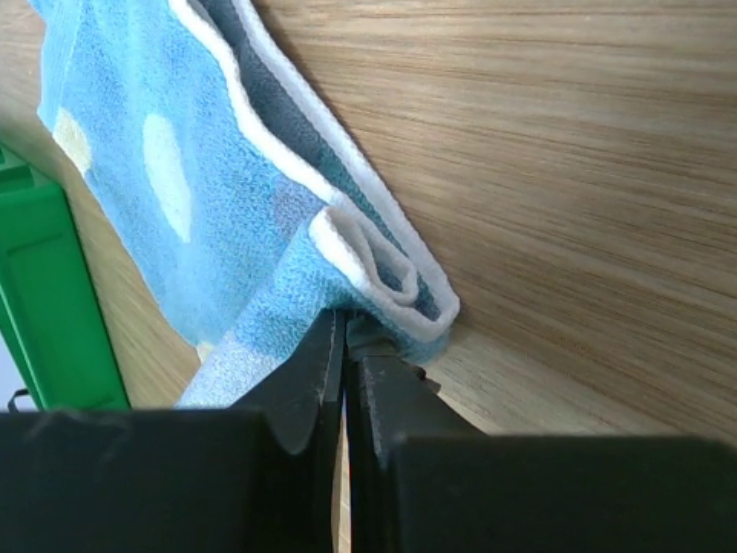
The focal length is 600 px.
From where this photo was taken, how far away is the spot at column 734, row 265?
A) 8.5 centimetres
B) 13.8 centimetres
A) 8.5 centimetres
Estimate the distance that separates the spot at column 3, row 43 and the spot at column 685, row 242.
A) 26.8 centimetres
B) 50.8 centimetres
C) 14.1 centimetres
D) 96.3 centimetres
B) 50.8 centimetres
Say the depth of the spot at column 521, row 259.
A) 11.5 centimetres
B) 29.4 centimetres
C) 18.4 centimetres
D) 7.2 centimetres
A) 11.5 centimetres
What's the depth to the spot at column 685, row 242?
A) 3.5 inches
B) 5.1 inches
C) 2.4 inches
A) 3.5 inches
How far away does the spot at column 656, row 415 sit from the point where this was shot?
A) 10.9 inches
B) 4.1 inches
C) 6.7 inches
B) 4.1 inches
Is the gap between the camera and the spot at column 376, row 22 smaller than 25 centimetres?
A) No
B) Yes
B) Yes
